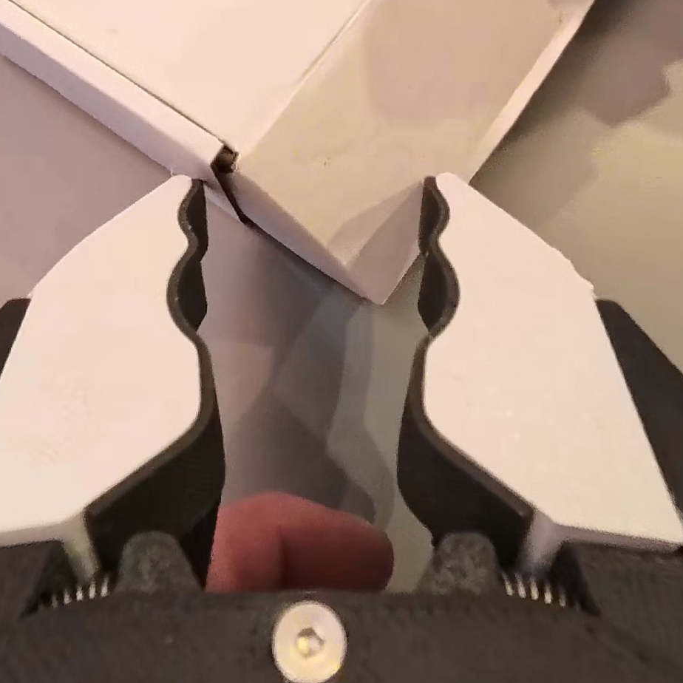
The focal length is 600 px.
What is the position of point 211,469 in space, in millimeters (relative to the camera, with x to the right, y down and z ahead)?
(-17, 15, 79)

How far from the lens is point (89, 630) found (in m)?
0.054

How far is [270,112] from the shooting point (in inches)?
4.38

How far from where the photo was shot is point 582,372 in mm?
82

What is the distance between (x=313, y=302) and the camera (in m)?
0.165

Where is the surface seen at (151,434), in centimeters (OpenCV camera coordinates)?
(-2.3, 1.0, 7.3)

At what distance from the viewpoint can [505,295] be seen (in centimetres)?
9.3

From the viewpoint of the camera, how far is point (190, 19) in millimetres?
112

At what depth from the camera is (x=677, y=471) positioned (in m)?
0.072

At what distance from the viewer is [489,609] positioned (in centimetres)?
5.7

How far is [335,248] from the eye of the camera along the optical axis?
0.435ft

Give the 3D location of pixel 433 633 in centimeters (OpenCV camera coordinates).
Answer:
(0.7, 2.3, 5.6)
